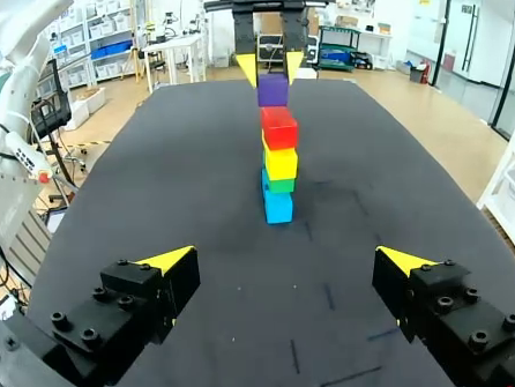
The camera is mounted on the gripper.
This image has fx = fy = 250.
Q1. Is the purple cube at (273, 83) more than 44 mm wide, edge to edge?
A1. no

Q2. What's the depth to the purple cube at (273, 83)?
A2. 24.1 cm

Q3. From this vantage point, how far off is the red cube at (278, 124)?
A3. 26.1 cm

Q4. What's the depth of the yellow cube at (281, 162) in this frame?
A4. 26.4 cm

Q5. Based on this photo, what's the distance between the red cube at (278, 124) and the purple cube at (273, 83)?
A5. 4.4 cm

